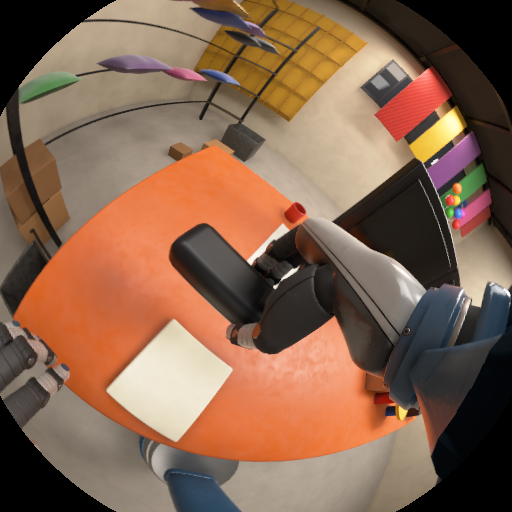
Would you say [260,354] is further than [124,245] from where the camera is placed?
Yes

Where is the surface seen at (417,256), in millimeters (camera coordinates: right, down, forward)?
(659, 2, 503)

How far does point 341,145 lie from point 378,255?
13.411 ft

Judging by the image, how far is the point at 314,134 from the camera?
2.97 metres

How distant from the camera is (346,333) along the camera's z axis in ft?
0.25

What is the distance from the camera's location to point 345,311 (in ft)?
0.26

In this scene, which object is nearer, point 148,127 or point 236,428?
point 236,428

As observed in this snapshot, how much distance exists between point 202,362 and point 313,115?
411.7cm

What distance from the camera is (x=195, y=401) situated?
0.25 metres

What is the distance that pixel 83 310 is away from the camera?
21.6 cm

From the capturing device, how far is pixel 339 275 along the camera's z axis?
88mm

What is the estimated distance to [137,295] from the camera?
11.91 inches

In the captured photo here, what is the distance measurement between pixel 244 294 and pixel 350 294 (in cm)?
13.0

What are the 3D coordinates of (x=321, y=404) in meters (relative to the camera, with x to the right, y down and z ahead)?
(0.209, 0.474, 0.392)

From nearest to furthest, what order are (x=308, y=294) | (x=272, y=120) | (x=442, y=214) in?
(x=308, y=294) < (x=442, y=214) < (x=272, y=120)

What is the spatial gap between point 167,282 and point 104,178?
1679 millimetres

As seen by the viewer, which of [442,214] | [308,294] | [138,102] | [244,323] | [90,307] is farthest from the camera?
[138,102]

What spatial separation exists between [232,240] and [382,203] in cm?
50.4

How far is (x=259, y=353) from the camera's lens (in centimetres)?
39.0

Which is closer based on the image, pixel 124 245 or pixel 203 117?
pixel 124 245

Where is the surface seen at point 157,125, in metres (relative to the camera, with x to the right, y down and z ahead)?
(-1.504, -1.992, 1.862)

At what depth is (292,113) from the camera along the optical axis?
2591 millimetres

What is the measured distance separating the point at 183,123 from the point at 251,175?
8.830ft
